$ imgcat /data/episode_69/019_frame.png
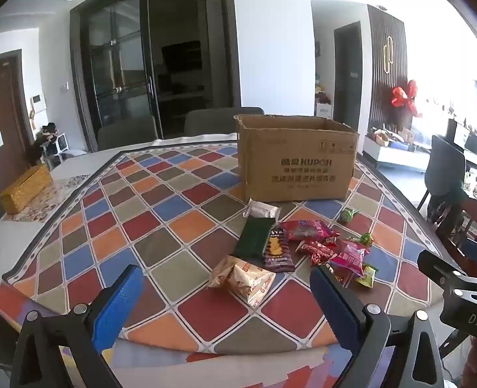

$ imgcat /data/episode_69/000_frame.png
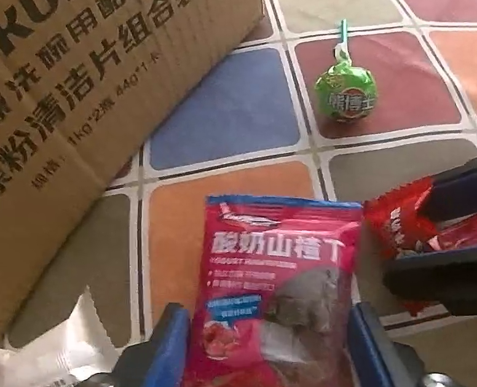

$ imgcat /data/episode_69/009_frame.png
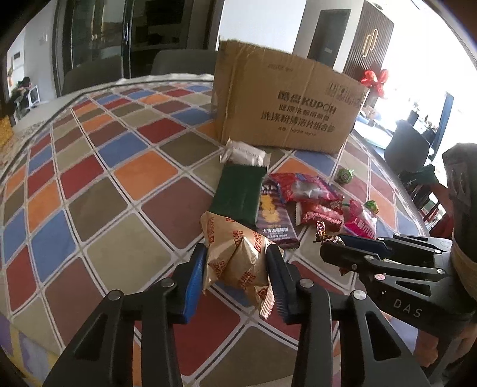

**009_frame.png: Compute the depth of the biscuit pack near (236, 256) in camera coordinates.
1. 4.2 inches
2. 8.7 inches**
1.

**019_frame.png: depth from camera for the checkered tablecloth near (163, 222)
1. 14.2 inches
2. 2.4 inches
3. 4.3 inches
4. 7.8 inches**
1.

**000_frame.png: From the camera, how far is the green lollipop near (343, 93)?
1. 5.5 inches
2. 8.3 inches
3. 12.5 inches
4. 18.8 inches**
1.

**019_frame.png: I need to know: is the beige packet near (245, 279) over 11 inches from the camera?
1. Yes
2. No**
2.

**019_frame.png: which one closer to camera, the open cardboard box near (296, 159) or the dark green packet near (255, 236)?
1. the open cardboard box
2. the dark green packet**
2.

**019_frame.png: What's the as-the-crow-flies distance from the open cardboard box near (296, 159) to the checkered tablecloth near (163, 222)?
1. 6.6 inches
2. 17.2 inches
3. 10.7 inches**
3.

